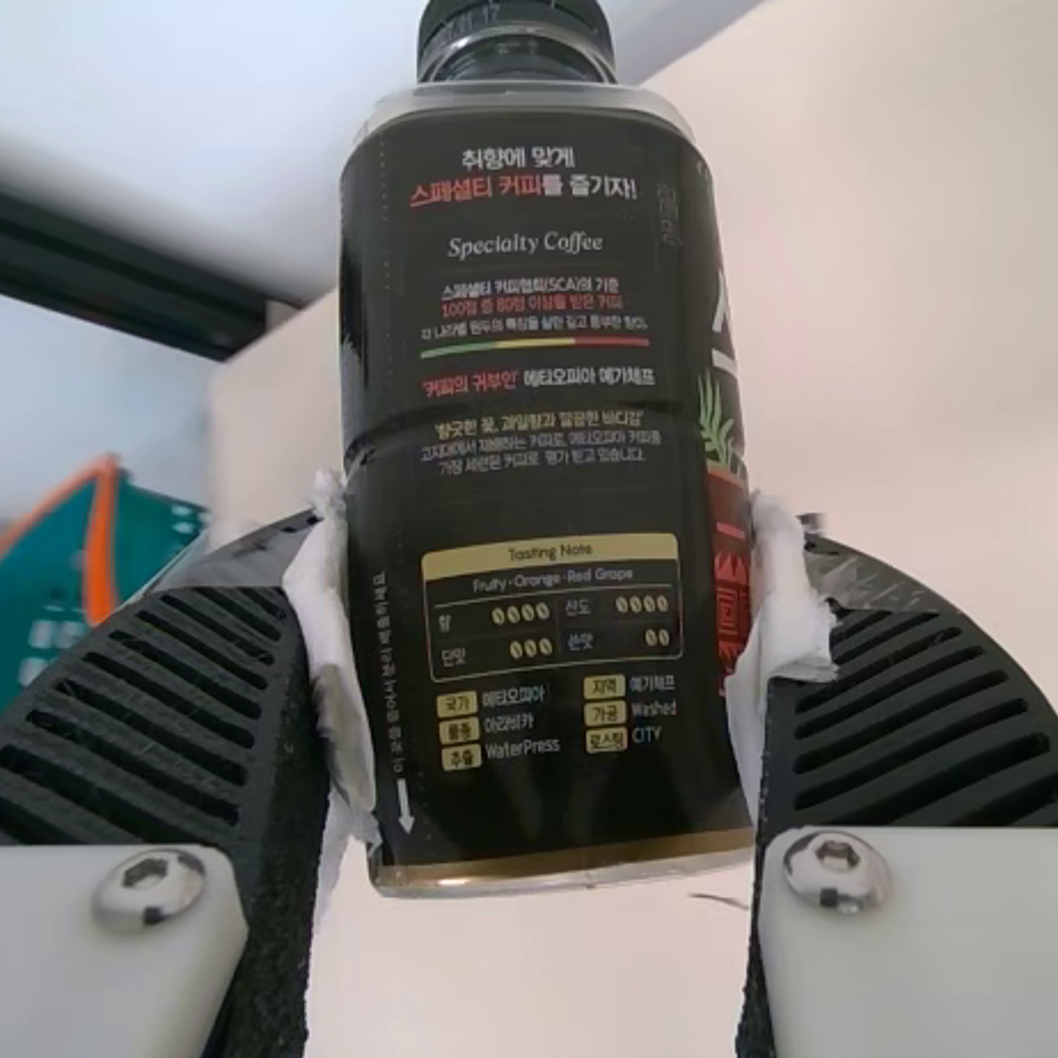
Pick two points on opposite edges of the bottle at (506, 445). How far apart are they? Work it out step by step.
Actual span ≈ 5.0 cm
Opposite edges: (346, 450), (742, 438)
Span in pixels = √((742 - 346)² + (450 - 438)²) = 396 px
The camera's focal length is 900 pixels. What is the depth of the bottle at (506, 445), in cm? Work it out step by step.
Depth = focal length · actual span / span in pixels = 900 · 5.0 / 396 = 11.4 cm
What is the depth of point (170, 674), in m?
0.088
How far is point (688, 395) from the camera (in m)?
0.111
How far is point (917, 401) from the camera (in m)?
0.276
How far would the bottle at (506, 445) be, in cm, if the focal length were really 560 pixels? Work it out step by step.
Depth = focal length · actual span / span in pixels = 560 · 5.0 / 396 = 7.1 cm
